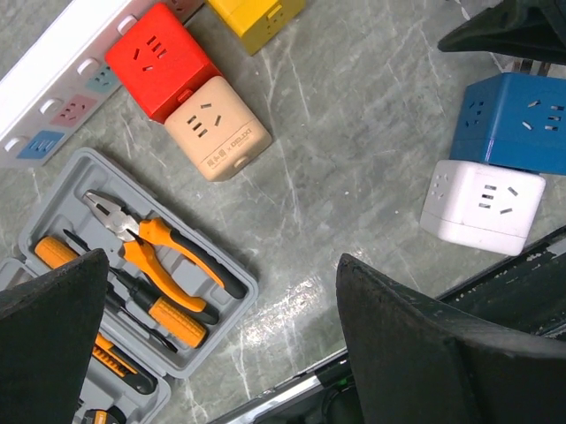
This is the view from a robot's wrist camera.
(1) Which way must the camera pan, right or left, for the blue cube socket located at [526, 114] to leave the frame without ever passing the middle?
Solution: Left
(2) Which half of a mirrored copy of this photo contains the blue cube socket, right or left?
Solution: Left
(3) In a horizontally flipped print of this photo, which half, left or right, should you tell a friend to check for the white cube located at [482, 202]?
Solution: Left
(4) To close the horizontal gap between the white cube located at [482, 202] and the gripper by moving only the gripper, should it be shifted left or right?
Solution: Right
